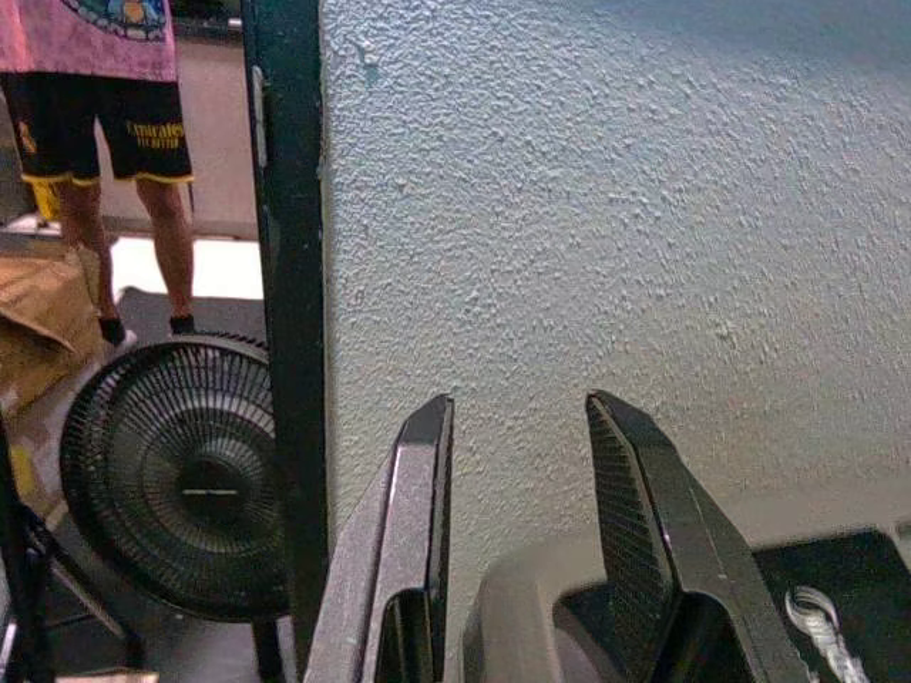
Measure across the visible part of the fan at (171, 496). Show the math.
Physical span ≈ 29.5 cm
Endpoints: (157, 343), (182, 608)
Span in pixels = √((182 − 157)² + (608 − 343)²) = 266 px
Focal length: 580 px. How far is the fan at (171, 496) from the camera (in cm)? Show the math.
Distance = focal length × physical span ÷ span in pixels = 580 × 29.5 ÷ 266 = 64.3 cm
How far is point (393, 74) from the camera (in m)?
0.199
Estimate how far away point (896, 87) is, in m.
0.220
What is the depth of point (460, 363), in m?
0.260
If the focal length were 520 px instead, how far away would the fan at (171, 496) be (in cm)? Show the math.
Distance = focal length × physical span ÷ span in pixels = 520 × 29.5 ÷ 266 = 57.7 cm
